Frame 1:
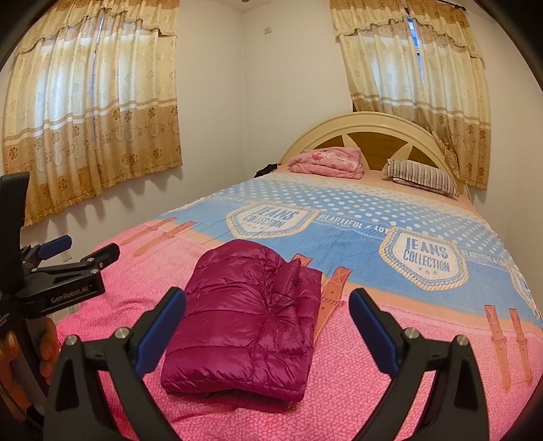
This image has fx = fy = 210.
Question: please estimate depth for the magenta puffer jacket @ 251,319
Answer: approximately 26.3 cm

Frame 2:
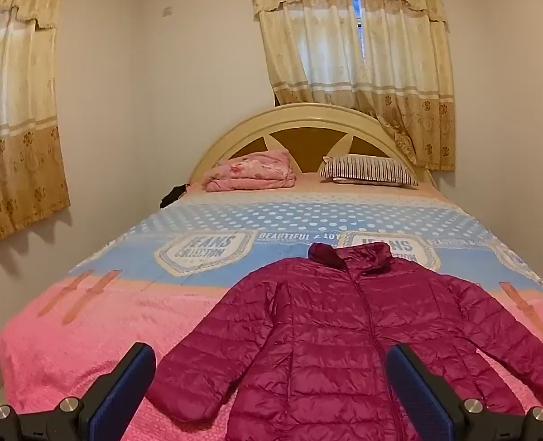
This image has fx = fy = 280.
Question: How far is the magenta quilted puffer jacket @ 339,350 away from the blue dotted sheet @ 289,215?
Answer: approximately 79.7 cm

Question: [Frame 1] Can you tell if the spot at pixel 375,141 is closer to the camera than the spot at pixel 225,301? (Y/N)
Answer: N

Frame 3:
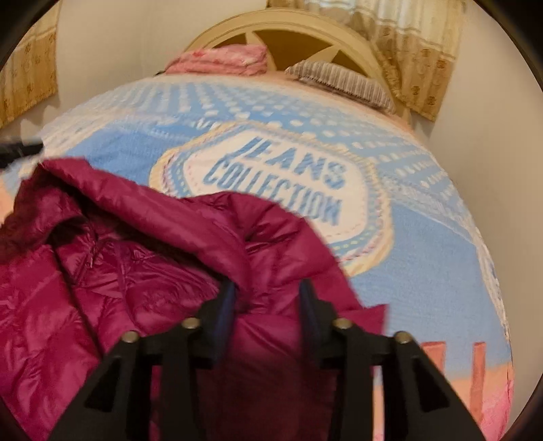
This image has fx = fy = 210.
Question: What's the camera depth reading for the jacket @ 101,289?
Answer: approximately 11.2 cm

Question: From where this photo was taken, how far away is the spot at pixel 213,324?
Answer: approximately 7.6 cm

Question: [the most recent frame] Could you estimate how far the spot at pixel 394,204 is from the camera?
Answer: approximately 30.7 cm

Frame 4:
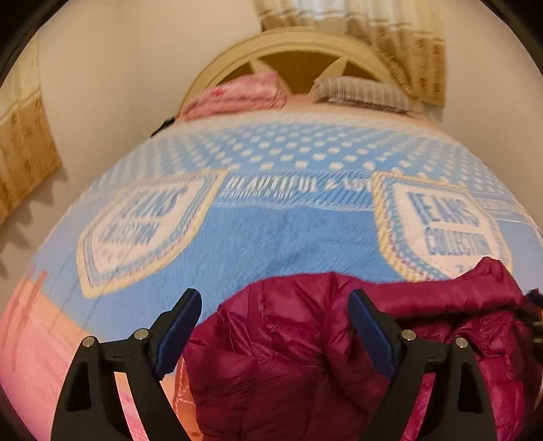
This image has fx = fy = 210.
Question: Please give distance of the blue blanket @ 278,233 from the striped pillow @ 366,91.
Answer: approximately 111.1 cm

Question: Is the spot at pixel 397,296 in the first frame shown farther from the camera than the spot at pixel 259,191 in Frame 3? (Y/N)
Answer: Y

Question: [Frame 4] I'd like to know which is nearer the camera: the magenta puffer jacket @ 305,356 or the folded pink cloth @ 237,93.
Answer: the magenta puffer jacket

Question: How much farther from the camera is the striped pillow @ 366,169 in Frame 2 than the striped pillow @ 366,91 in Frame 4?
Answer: 81.1 cm

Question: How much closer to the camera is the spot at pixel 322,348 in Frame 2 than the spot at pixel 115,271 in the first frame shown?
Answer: 8.1 cm

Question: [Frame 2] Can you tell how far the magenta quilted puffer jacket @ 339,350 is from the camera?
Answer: approximately 39.2 cm

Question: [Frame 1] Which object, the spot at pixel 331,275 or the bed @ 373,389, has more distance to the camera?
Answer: the spot at pixel 331,275

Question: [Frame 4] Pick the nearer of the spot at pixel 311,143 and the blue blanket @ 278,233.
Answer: the blue blanket @ 278,233

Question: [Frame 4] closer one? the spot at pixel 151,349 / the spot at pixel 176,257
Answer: the spot at pixel 151,349

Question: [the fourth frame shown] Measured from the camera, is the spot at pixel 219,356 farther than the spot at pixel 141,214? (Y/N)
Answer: N

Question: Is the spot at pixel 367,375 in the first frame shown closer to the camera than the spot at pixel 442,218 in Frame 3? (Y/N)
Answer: Y

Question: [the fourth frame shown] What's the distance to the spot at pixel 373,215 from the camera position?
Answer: approximately 29.1 cm

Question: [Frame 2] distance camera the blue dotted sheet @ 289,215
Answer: approximately 115.6 cm

